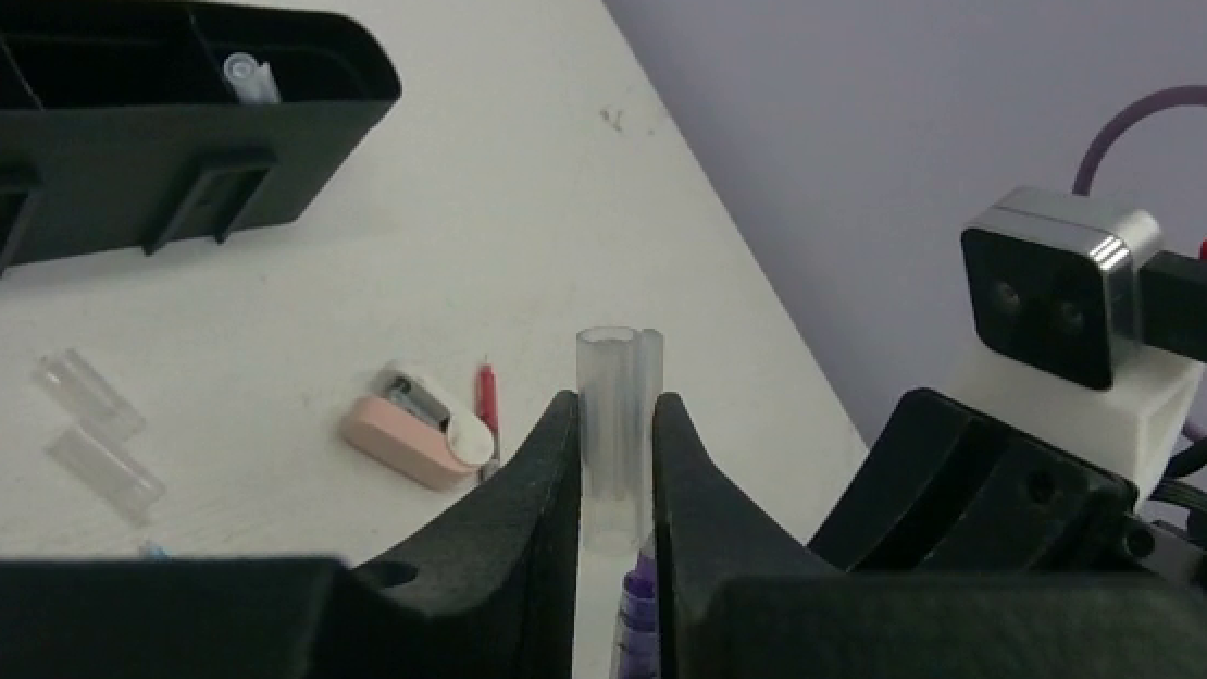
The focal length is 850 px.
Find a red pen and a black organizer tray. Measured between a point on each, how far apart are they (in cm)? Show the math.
Red pen: at (488, 410), depth ≈ 45.2 cm
Black organizer tray: at (103, 136), depth ≈ 28.6 cm
Gap in the image plane ≈ 14.9 cm
Depth gap = 45.2 − 28.6 = 16.6 cm
Distance = √(gap in the image plane² + depth gap²) = √(14.9² + 16.6²) = 22.3 cm
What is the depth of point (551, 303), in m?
0.539
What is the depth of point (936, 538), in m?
0.204
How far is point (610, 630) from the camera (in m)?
0.441
